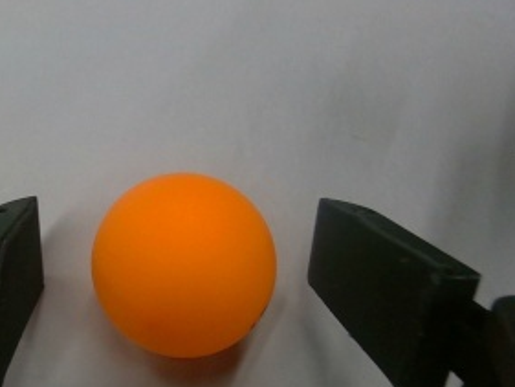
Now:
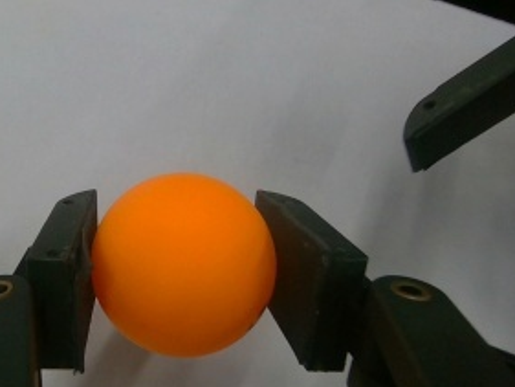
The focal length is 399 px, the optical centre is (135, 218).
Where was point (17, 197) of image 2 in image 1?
[30, 160]
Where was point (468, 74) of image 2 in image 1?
moved
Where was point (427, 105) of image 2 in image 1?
moved
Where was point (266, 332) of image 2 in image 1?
[333, 333]
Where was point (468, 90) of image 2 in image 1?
moved
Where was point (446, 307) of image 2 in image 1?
on the gripper
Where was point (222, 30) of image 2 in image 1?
out of view
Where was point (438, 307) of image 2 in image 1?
on the gripper
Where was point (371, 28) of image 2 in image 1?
out of view
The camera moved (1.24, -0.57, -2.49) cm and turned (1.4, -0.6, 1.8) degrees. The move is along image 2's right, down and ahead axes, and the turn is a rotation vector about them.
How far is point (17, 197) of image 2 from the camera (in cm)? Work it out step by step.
Same point in image 1: (30, 160)
Lens distortion: small
Corrected for the turn = (30, 160) rotated by (-1.4, 0.6, -1.8) degrees = (33, 173)
Shift in y = 173 - 197 = -24 px
Pixels from centre = 173 - 218 = -45 px
Depth = (focal length × move down - pixels from centre × move ahead) / shift = (399 × (-0.57) - (-45) × (-2.49)) / (-24) = (-227.43 - 112.05) / (-24) = -339.48 / (-24) = 14.1 cm
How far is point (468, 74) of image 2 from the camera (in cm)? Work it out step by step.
Same point in image 1: it moved, so can't triangulate
Depth ≈ 11.2 cm
